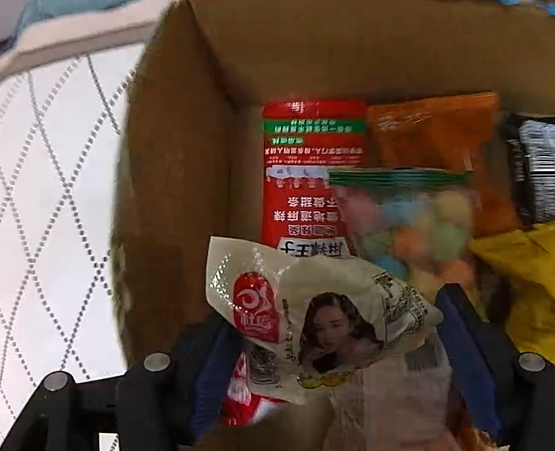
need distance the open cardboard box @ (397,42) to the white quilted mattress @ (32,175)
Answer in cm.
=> 25.2
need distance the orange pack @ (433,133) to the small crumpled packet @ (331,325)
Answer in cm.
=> 13.0
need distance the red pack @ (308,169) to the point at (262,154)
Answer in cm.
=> 3.0
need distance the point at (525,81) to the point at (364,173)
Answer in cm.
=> 11.1
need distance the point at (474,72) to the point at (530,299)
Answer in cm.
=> 11.9
